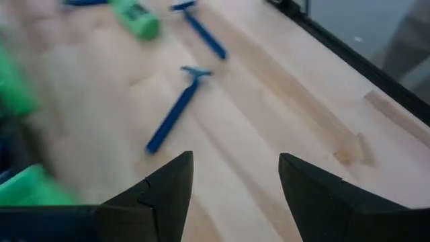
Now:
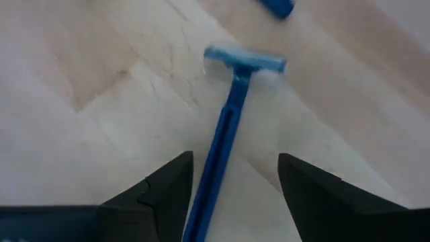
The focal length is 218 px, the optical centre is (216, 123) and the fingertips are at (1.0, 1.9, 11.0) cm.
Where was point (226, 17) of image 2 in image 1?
[194, 53]
